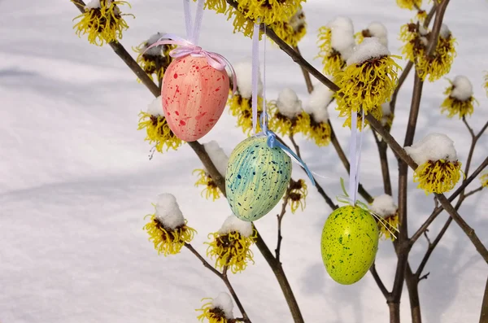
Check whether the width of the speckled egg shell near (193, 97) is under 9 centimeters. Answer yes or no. yes
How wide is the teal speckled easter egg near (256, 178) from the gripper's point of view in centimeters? 4.1 centimeters, roughly.
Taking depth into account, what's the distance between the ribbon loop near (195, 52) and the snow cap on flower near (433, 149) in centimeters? approx 19.3 centimeters
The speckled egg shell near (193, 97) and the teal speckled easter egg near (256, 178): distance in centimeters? 7.2 centimeters or so.
